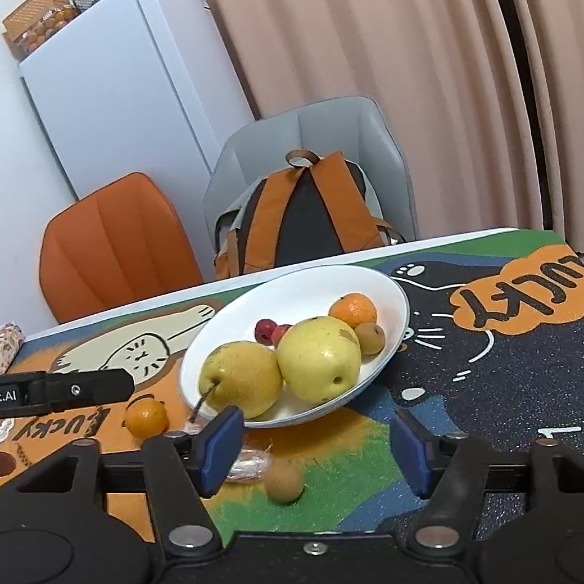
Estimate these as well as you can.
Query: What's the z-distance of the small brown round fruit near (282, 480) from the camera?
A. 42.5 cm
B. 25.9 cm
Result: B.
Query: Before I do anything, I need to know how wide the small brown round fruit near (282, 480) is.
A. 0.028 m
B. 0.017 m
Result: A.
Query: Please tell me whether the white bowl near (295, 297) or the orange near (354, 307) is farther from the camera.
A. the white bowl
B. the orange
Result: A.
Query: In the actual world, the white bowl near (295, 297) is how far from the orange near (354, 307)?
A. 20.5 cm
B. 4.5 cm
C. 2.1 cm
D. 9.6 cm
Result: D.
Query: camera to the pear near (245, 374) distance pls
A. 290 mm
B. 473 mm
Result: A.
